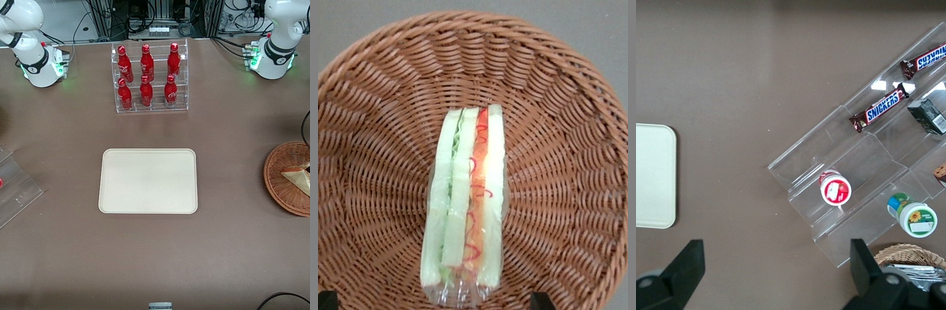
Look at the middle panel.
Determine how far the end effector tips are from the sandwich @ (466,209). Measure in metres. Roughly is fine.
0.06
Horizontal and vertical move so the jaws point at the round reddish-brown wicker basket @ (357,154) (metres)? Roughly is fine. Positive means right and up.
-0.08, 0.06
